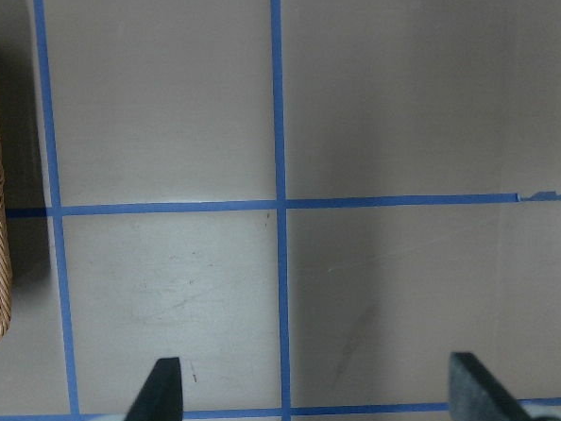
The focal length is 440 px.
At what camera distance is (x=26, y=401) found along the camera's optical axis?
49.6cm

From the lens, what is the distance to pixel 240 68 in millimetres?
450

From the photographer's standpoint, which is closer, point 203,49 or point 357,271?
point 203,49

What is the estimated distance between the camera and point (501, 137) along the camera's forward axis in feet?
1.52

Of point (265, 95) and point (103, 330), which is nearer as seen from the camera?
point (265, 95)

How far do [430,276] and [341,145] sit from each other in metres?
0.17

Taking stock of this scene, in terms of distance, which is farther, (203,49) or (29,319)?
(29,319)

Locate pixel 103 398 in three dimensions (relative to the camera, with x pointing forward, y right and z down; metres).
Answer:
(0.496, -0.201, 0.214)

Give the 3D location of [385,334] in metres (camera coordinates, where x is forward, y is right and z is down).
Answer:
(0.490, 0.118, 0.139)

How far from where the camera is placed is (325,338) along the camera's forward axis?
19.29 inches

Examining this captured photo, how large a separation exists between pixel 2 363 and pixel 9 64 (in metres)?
0.33

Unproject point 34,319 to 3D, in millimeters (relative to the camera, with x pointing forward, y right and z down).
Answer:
(483, -273, 121)

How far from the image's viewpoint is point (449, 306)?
1.597 feet

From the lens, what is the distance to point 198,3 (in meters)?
0.44

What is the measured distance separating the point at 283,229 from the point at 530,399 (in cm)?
34.7

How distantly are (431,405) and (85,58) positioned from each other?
53.6cm

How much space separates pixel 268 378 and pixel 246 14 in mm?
393

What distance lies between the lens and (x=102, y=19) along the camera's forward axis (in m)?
0.44

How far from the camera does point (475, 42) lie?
1.475 ft

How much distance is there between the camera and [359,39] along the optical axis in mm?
448

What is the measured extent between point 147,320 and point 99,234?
0.11m
